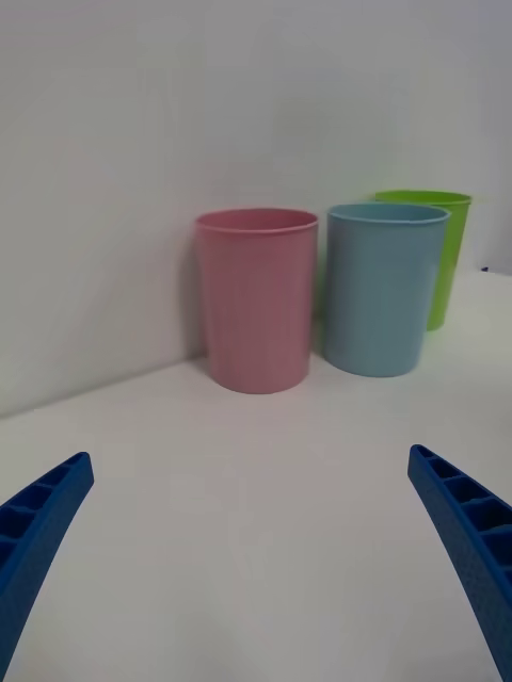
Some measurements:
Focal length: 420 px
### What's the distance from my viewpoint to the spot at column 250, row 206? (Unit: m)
0.623

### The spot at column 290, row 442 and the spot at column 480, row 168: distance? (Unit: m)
0.783

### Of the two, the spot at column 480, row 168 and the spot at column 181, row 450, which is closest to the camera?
spot at column 181, row 450

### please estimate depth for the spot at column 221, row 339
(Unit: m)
0.556

